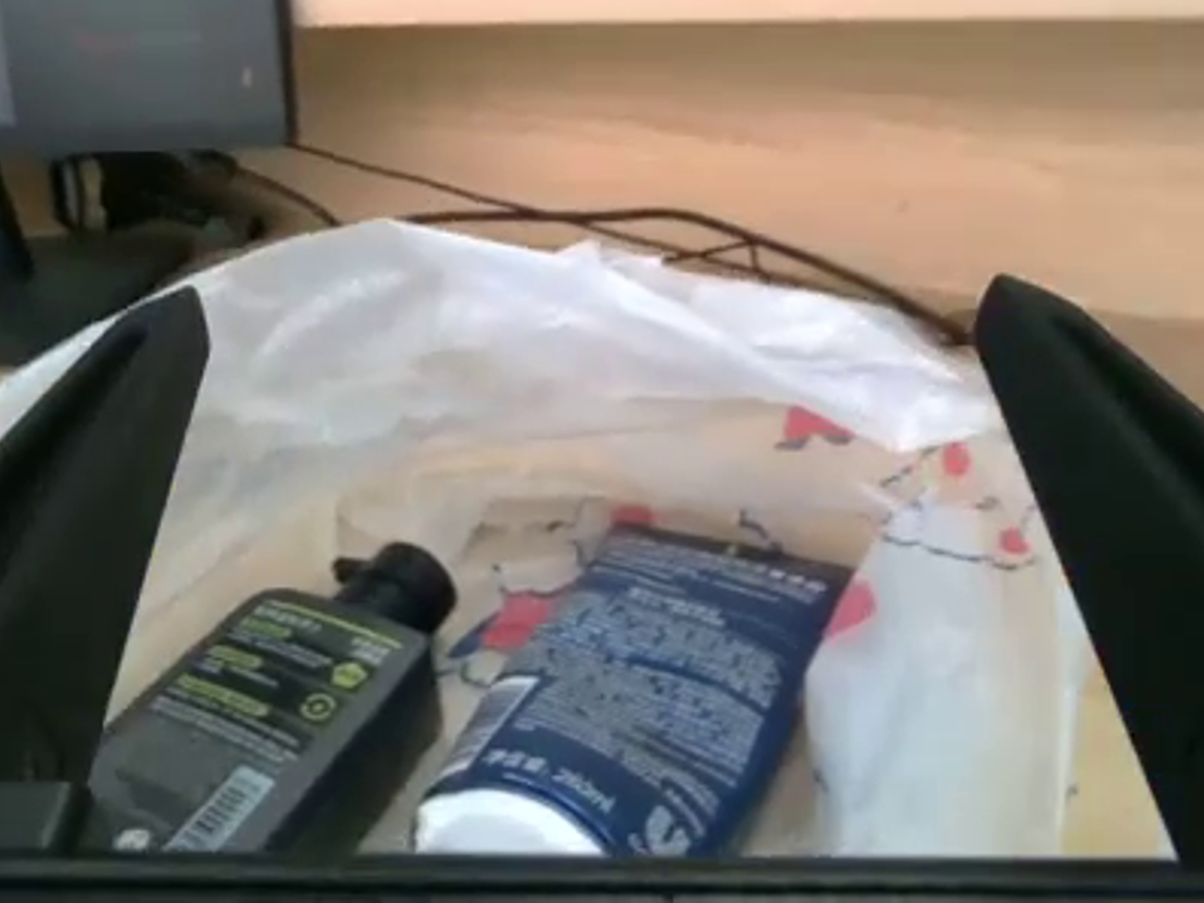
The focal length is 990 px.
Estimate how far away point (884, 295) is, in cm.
50.8
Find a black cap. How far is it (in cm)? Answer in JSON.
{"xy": [395, 586], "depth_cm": 30.0}
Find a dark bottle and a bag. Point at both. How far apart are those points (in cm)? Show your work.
Dark bottle: pixel (262, 753), depth ≈ 23.5 cm
Bag: pixel (477, 398), depth ≈ 32.9 cm
Difference in the image plane ≈ 9.4 cm
Depth difference = 32.9 − 23.5 = 9.4 cm
Straight-line distance = √(difference in the image plane² + depth difference²) = √(9.4² + 9.4²) = 13.3 cm
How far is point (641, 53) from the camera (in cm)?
53.0
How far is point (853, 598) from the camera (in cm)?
25.9
